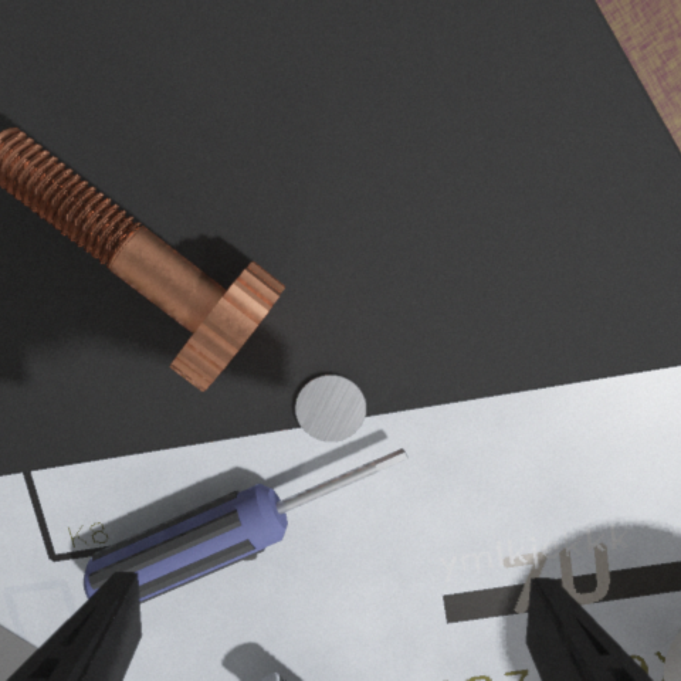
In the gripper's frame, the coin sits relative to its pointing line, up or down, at 1 cm up.
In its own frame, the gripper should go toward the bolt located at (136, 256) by 5 cm left and 6 cm up.
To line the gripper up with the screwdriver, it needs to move 4 cm left.
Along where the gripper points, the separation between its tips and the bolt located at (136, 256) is 7 cm.
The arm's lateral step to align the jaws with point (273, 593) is 2 cm left.
